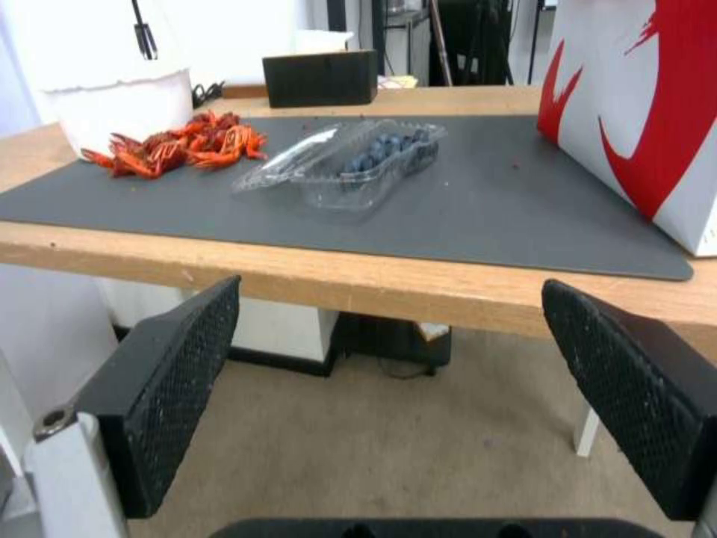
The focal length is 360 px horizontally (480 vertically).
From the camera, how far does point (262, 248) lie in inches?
13.31

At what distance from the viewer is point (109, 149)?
56.4cm

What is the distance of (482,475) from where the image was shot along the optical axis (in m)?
1.00

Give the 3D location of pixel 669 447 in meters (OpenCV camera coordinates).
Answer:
(0.062, 0.027, 0.072)

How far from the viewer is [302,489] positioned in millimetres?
1026

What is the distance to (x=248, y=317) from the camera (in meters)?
1.31

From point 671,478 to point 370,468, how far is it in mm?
1058

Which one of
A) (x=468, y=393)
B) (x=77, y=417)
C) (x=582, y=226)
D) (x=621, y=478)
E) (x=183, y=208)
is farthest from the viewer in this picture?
(x=468, y=393)

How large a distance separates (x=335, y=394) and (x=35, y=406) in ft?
3.36

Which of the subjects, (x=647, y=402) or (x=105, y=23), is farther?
(x=105, y=23)

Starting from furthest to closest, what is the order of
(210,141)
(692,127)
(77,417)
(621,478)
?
(621,478) > (210,141) > (692,127) > (77,417)

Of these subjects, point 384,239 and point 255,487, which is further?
point 255,487

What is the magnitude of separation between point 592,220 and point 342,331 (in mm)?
1098

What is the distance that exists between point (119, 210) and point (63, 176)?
19.4 cm

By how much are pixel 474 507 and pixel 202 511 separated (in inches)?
29.42

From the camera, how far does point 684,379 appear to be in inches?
2.84

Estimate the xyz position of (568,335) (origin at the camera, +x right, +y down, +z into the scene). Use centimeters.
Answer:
(6.1, 1.4, 10.4)

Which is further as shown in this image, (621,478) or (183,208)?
(621,478)

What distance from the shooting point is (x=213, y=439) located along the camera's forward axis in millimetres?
1174

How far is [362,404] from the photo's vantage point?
1211mm

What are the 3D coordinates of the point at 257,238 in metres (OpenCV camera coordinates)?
(-0.098, -0.023, 0.350)

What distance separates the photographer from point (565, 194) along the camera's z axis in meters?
0.37

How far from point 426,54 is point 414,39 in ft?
1.86
